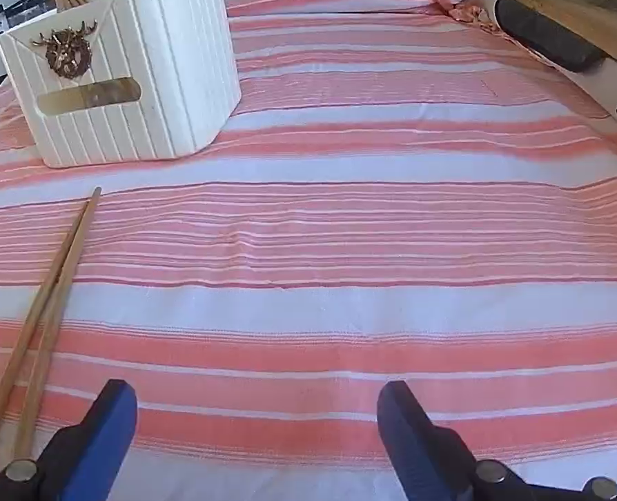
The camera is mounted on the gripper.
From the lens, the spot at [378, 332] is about 16.6 cm away.
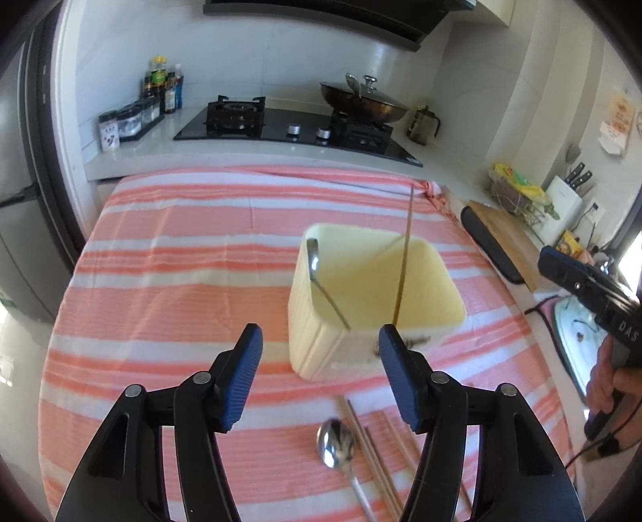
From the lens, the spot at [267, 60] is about 73.7 cm away.
